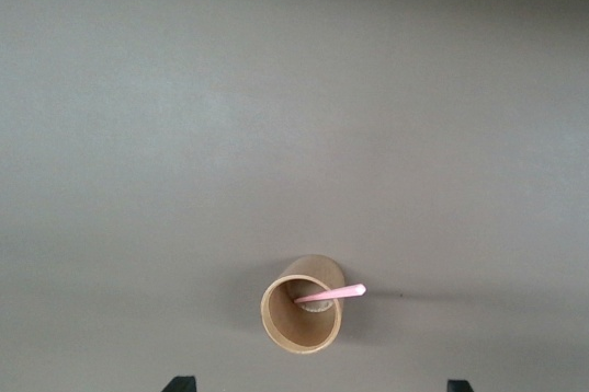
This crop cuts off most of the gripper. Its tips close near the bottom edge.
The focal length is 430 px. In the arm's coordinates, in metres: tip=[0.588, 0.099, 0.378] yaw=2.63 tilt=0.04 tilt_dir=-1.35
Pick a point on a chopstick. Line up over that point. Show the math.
Chopstick: pixel (329, 296)
Going straight down, the gripper lands at: (350, 255)
Offset right in the image: about -0.016 m
Offset up in the image: about -0.019 m
Image right, in the arm's axes = (cos(yaw), sin(yaw)) = (cos(2.63), sin(2.63)) = (-0.872, 0.490)
Image up, in the arm's axes = (-sin(yaw), cos(yaw)) = (-0.490, -0.872)
Move = offset right * image right + offset up * image up = -0.016 * (-0.872, 0.490) + (-0.019) * (-0.490, -0.872) = (0.023, 0.009) m
Goal = tip + move = (0.588, 0.099) + (0.023, 0.009) = (0.611, 0.108) m
Distance to move = sqrt(0.023^2 + 0.009^2) = 0.025 m
Lined up before moving (within 0.02 m)? 0.025 >= 0.02, so no
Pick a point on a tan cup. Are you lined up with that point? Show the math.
Tan cup: pixel (302, 319)
Going straight down, the gripper lands at: (350, 255)
Offset right in the image: about -0.057 m
Offset up in the image: about -0.070 m
Image right, in the arm's axes = (cos(yaw), sin(yaw)) = (cos(2.63), sin(2.63)) = (-0.872, 0.490)
Image up, in the arm's axes = (-sin(yaw), cos(yaw)) = (-0.490, -0.872)
Move = offset right * image right + offset up * image up = -0.057 * (-0.872, 0.490) + (-0.070) * (-0.490, -0.872) = (0.084, 0.033) m
Goal = tip + move = (0.588, 0.099) + (0.084, 0.033) = (0.672, 0.132) m
Distance to move = sqrt(0.084^2 + 0.033^2) = 0.090 m
Lined up (within 0.02 m)? 0.090 >= 0.02, so no
